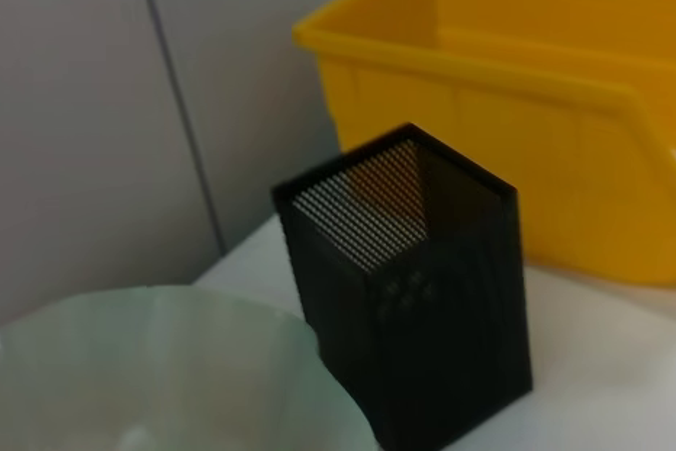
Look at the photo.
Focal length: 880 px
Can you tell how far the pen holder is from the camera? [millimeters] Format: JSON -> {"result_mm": 405}
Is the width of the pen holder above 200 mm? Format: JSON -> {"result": false}
